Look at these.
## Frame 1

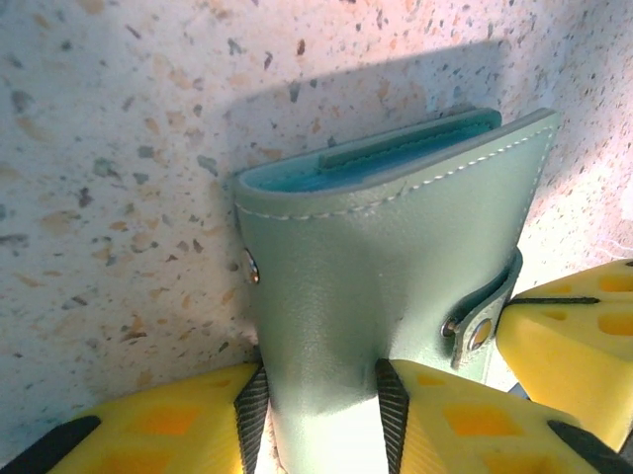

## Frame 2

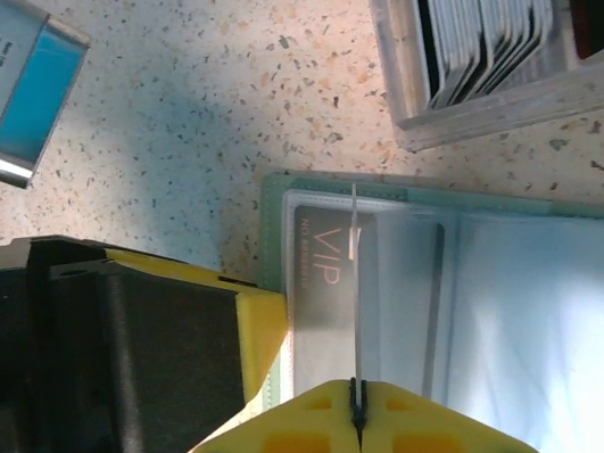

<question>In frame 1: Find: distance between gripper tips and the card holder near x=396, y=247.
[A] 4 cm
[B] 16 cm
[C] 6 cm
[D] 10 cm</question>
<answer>[A] 4 cm</answer>
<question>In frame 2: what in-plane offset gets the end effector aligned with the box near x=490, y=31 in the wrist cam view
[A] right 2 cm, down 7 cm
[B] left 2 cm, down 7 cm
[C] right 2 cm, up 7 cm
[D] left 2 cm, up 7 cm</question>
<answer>[C] right 2 cm, up 7 cm</answer>
